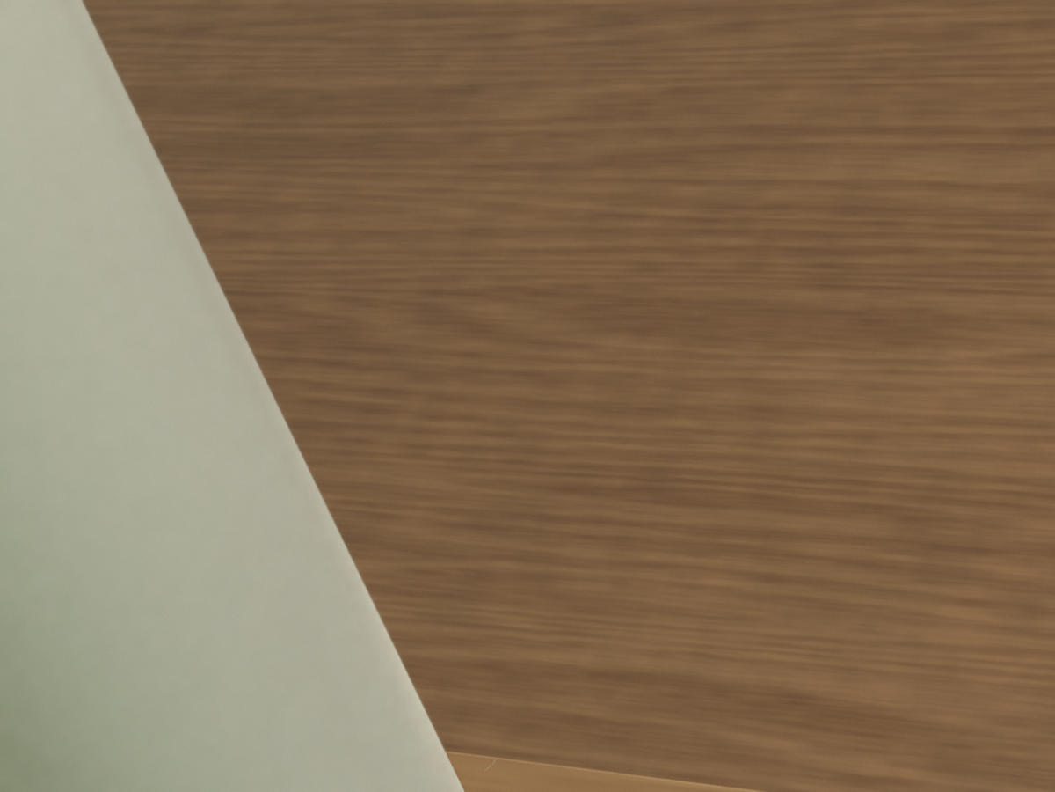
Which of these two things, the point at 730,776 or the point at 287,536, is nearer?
the point at 287,536

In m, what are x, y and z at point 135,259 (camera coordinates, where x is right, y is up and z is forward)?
(-0.047, 0.016, 0.327)

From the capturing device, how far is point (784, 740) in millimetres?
1929

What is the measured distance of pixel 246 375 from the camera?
35.5cm

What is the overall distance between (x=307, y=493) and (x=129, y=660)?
0.128 feet

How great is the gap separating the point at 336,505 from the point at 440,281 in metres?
0.28

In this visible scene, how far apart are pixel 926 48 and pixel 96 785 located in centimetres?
219.9

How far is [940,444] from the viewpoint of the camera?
2100 millimetres

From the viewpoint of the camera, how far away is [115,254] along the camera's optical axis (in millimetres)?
323

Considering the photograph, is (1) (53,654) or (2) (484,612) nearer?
(1) (53,654)

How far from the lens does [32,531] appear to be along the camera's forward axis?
0.33m

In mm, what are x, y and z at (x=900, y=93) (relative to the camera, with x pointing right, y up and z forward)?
(336, 272, 2445)

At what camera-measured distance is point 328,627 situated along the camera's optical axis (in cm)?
37.0

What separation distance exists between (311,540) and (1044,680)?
1590 mm

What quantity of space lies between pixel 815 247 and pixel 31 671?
6.596ft

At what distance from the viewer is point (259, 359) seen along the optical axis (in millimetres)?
2446

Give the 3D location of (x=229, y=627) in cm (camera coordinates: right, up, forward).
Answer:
(-3.8, -3.0, 35.1)

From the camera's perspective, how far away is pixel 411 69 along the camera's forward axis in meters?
2.72

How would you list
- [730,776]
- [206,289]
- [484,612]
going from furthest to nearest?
[484,612], [730,776], [206,289]

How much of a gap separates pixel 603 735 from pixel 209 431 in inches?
65.54

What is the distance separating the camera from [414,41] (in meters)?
2.76

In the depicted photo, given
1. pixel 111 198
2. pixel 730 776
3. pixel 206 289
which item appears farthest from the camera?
pixel 730 776
